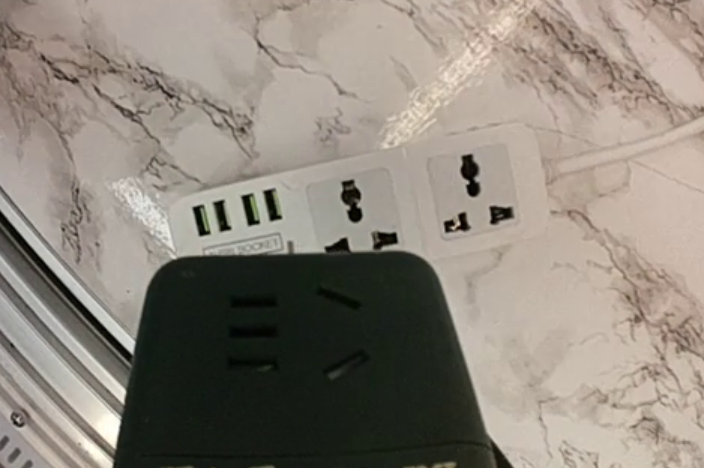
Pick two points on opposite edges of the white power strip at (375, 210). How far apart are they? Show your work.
Actual size ~ 15.8 cm
Edge pixels: (177, 250), (545, 177)
Apparent size = sqrt((545 - 177)**2 + (250 - 177)**2) = 375 px
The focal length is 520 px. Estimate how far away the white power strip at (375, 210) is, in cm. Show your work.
Depth = focal length * actual size / apparent size = 520 * 15.8 / 375 = 21.9 cm
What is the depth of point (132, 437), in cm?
6.6
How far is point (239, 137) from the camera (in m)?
0.241
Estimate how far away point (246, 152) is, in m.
0.241
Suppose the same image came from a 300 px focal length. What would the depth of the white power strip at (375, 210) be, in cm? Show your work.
Depth = focal length * actual size / apparent size = 300 * 15.8 / 375 = 12.6 cm
